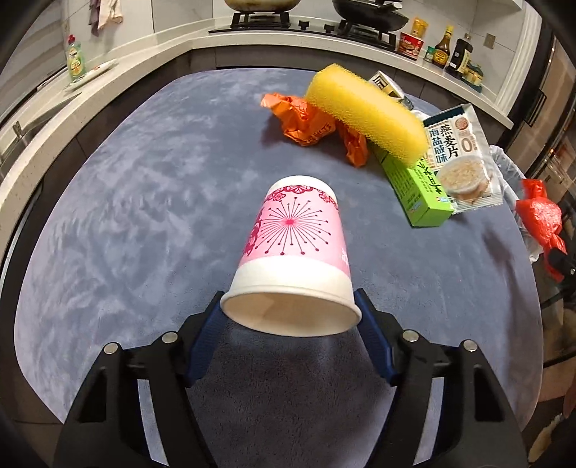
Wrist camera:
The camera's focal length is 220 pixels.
* **depth to the point at (265, 127) (centimetres):** 25.0
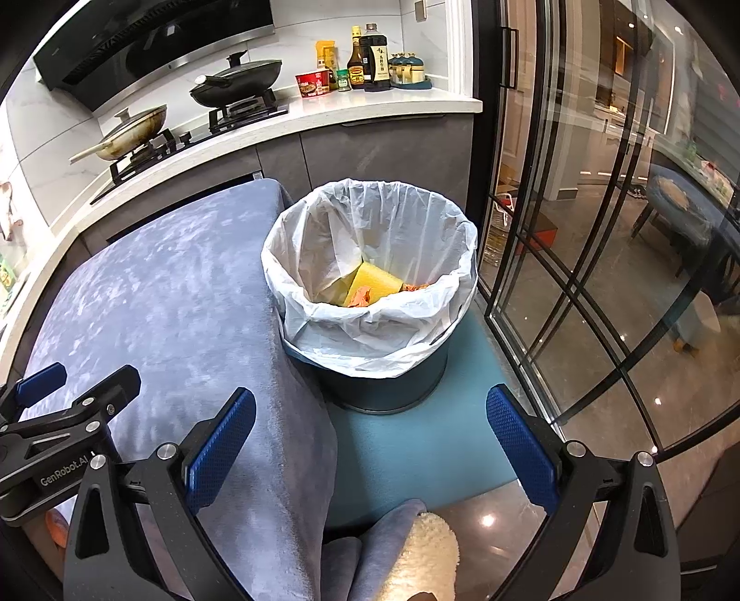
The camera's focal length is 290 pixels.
* **depth to the point at (454, 460) (centimetres):** 40.0
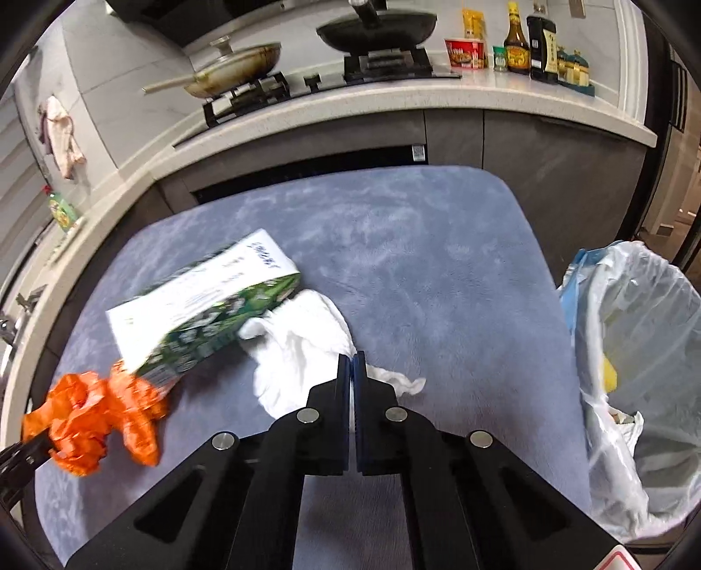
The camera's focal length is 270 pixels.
* **depth to the point at (146, 449) (centimetres):** 13.0
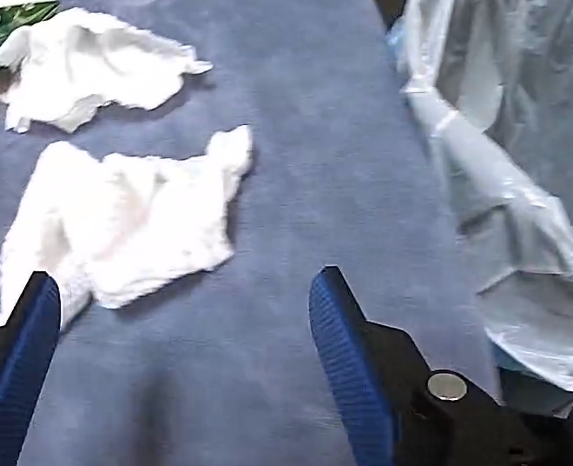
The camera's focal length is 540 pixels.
* **depth to the point at (191, 64) (centimetres):** 24.7
